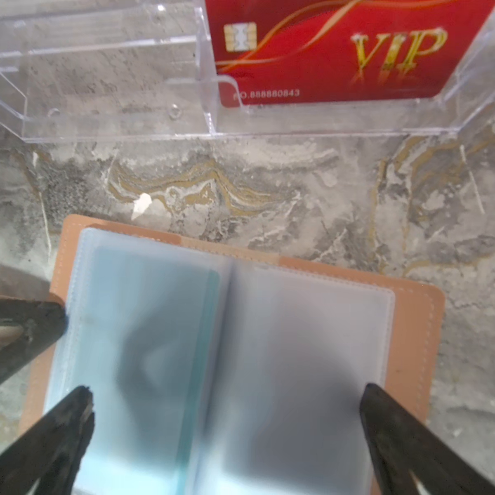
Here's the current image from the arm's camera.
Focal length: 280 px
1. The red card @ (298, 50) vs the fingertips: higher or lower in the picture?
higher
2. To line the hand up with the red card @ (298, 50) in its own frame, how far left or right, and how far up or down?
right by 2.7 centimetres, up by 10.1 centimetres
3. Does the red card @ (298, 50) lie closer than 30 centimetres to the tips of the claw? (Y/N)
Y
